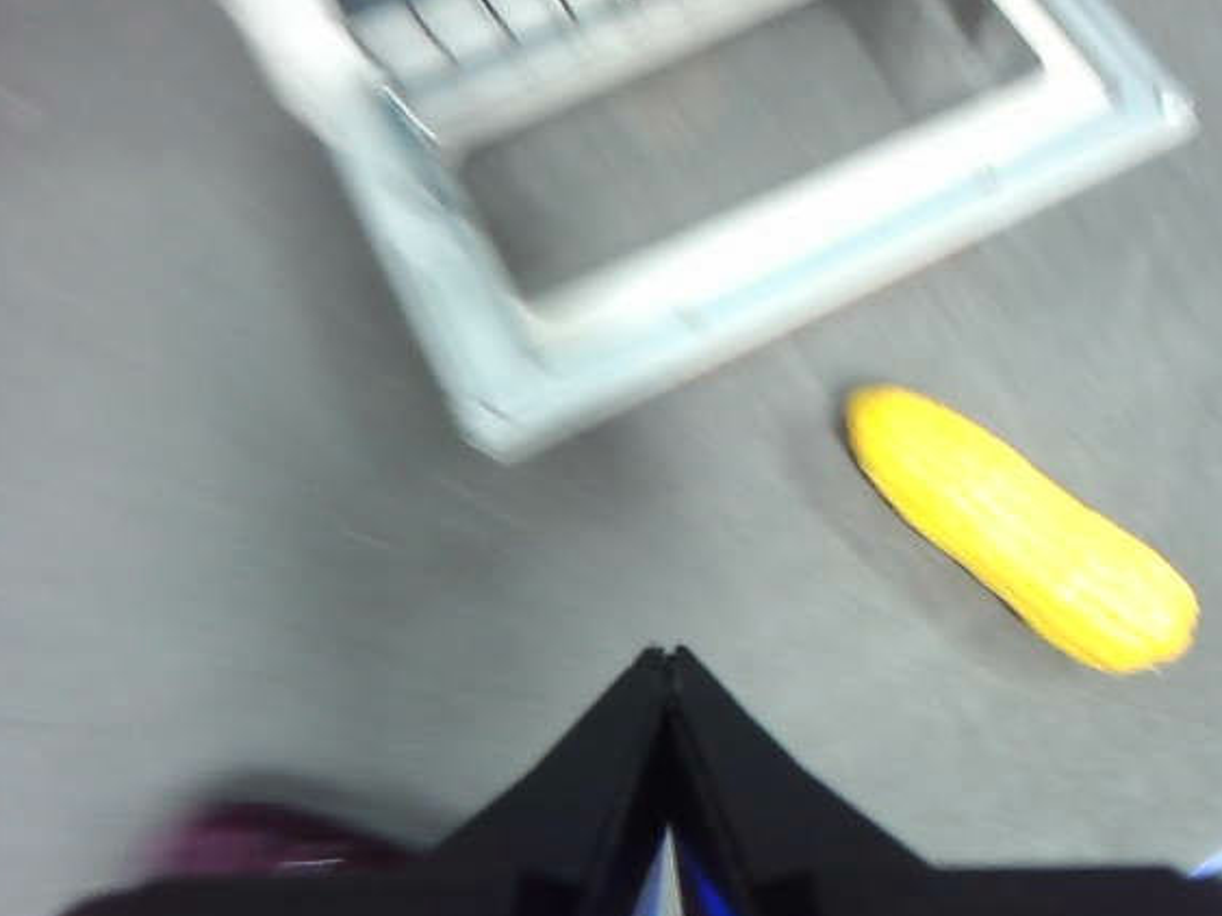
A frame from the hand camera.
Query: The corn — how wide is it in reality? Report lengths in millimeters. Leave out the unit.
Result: 41
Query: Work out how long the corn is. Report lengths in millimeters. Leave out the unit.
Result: 136
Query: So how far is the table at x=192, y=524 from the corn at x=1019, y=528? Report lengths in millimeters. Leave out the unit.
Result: 291
